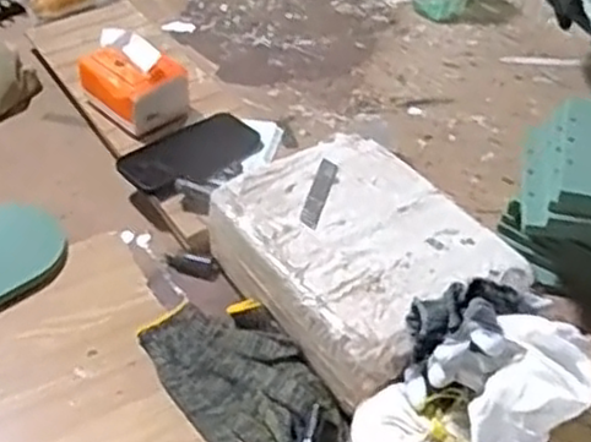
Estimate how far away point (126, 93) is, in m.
1.00
